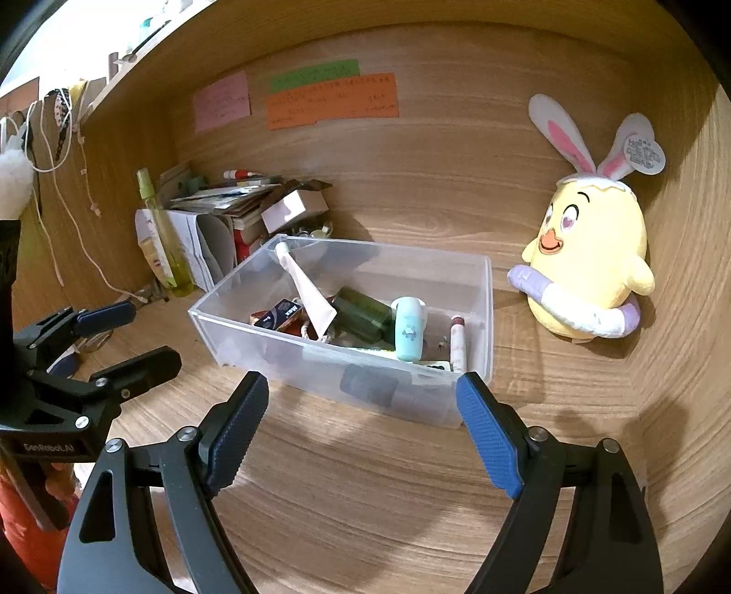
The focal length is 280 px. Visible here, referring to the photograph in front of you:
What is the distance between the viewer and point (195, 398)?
24.5cm

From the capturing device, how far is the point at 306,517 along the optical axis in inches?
6.12

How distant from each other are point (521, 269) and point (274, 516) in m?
0.31

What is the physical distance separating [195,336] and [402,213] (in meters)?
0.33

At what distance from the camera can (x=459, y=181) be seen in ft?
1.08

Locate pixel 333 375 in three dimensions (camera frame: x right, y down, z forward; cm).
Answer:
(-2.0, 5.5, 20.9)

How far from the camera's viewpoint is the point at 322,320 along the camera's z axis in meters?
0.26

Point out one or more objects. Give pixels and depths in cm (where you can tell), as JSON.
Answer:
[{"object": "lip balm stick", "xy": [458, 343], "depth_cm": 25.7}, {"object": "white tube", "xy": [306, 288], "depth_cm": 27.9}, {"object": "clear plastic bin", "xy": [219, 315]}, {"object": "light blue tube", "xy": [408, 334], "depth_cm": 24.0}, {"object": "dark green bottle", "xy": [363, 311], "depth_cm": 26.3}, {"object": "small dark box", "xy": [279, 315], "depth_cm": 27.4}]

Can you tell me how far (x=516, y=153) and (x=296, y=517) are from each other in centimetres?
43.4

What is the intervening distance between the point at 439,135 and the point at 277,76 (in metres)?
0.26

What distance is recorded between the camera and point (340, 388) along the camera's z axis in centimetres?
22.0

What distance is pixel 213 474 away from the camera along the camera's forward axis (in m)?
0.06

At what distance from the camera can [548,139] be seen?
239 millimetres

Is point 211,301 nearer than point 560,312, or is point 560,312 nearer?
point 560,312

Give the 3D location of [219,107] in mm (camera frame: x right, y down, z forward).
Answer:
(-247, -345, 363)

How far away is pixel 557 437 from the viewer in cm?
17.5

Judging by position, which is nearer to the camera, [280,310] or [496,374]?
[496,374]

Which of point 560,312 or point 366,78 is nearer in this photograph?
point 560,312
